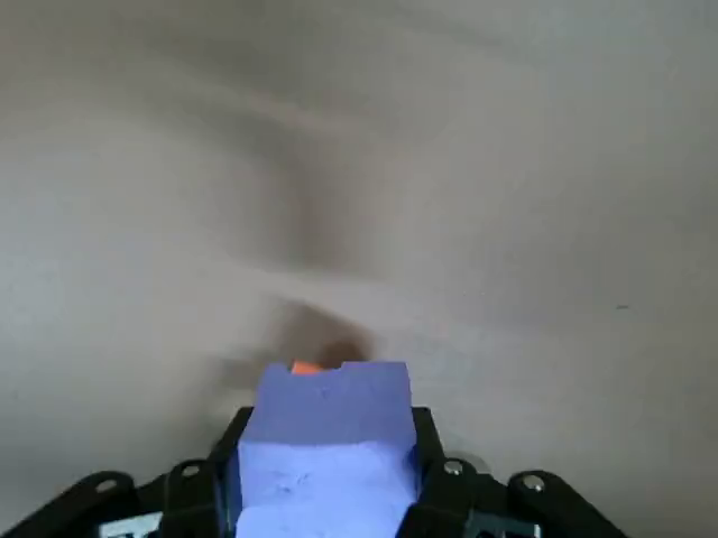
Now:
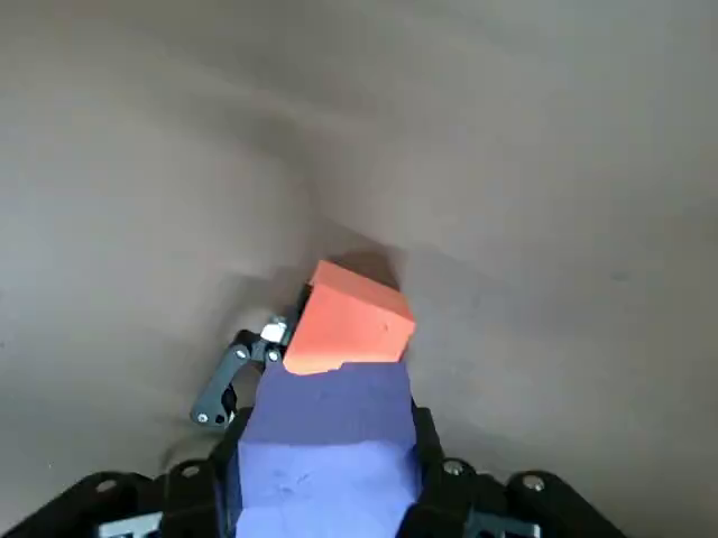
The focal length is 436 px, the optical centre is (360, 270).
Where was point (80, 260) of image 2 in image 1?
[93, 314]
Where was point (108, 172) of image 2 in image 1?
[118, 227]
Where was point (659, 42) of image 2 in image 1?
[650, 82]
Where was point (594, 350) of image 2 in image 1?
[600, 378]
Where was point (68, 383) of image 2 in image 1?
[85, 434]
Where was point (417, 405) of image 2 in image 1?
hidden
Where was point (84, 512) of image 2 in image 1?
on the gripper
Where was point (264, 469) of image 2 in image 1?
moved
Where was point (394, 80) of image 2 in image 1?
[396, 128]
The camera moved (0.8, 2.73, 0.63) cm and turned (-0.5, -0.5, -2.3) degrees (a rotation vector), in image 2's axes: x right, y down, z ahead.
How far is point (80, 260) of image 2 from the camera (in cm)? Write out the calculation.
Same point in image 1: (93, 314)
Lens distortion: small
With the camera's turn undone = (93, 314) rotated by (0.5, 0.5, 2.3) degrees = (97, 299)
Parallax in y = 299 - 260 = 39 px
Pixels from centre = 299 - 270 = 29 px
Depth = (focal length * move down - pixels from centre * move ahead) / parallax = (436 * 2.73 - 29 * 0.63) / 39 = (1190.28 - 18.27) / 39 = 1172.01 / 39 = 30.1 cm
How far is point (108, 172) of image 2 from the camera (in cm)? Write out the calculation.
Same point in image 1: (118, 227)
Lens distortion: small
With the camera's turn undone = (118, 227) rotated by (0.5, 0.5, 2.3) degrees = (125, 214)
Parallax in y = 214 - 172 = 42 px
Pixels from centre = 214 - 270 = -56 px
Depth = (focal length * move down - pixels from centre * move ahead) / parallax = (436 * 2.73 - (-56) * 0.63) / 42 = (1190.28 - (-35.28)) / 42 = 1225.56 / 42 = 29.2 cm
